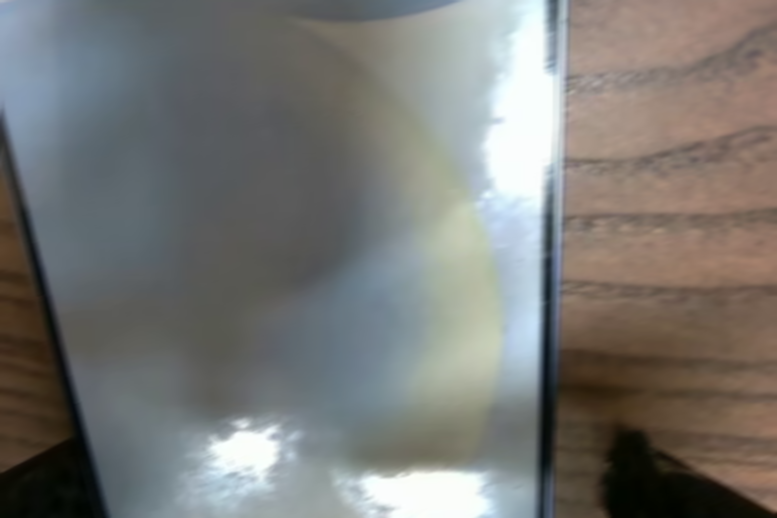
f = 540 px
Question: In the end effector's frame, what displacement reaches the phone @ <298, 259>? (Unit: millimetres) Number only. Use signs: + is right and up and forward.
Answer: -9, 38, 4

